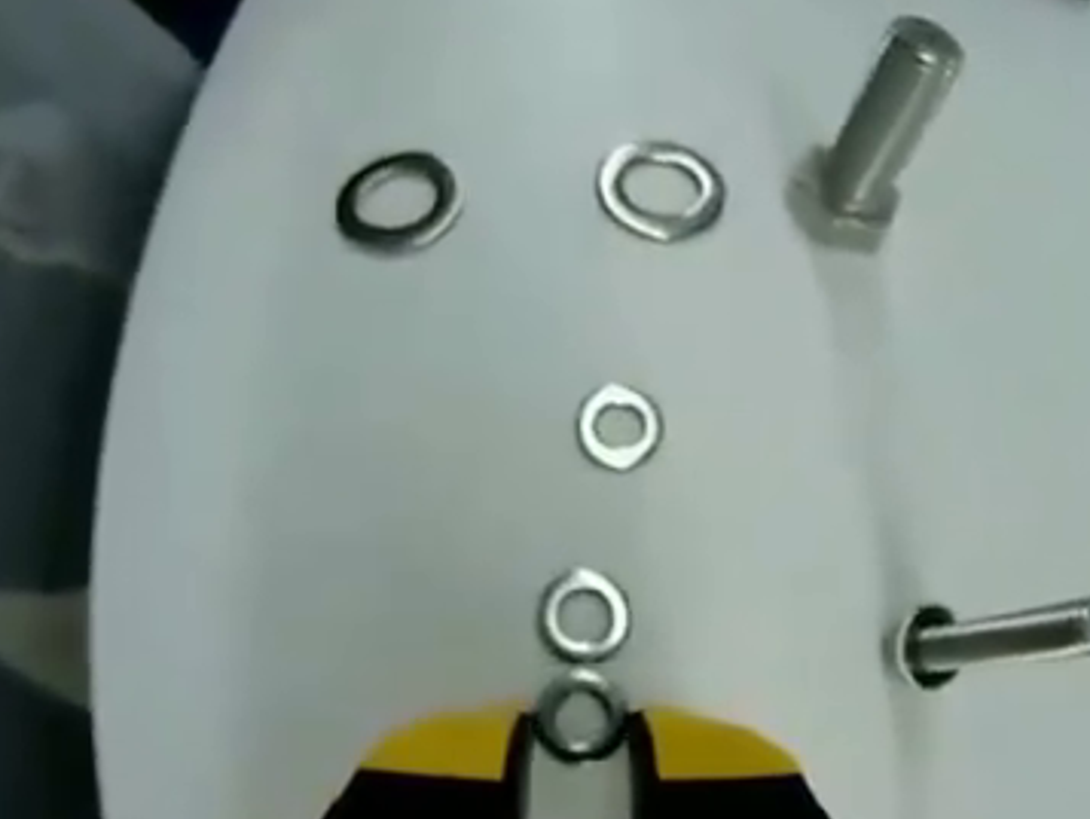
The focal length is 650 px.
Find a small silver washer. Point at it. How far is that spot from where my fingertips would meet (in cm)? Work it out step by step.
Where the fingertips would meet: pixel (572, 727), depth ≈ 12.5 cm
Small silver washer: pixel (581, 585), depth ≈ 13.3 cm
Forward = object depth - fingertip depth = 13.3 - 12.5 = 0.8 cm
Right of the fingertips ≈ 0.2 cm
Down from the fingertips ≈ -3.0 cm
Distance = √(forward² + right² + down²) = √(0.8² + 0.2² + (-3.0)²) = 3.1 cm
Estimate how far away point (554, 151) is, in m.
0.176
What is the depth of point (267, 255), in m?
0.165
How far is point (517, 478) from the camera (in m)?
0.141
